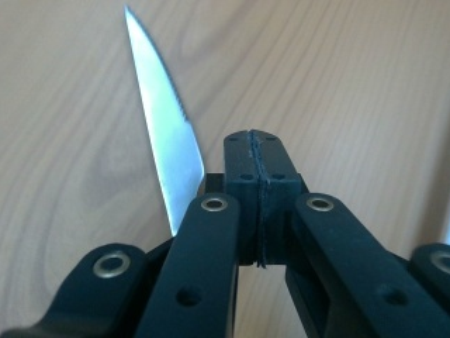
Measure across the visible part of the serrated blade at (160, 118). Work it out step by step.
Actual span ≈ 1.8 cm
Edge pixels: (147, 121), (183, 113)
Span in the image = √((183 − 147)² + (121 − 113)²) = 37 px
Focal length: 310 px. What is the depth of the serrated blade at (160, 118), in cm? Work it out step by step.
Depth = focal length × actual span / span in the image = 310 × 1.8 / 37 = 15.1 cm
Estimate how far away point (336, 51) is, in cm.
16.4
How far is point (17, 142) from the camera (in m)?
0.145
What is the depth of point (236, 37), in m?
0.164
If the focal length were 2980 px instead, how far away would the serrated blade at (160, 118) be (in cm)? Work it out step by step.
Depth = focal length × actual span / span in the image = 2980 × 1.8 / 37 = 145.0 cm
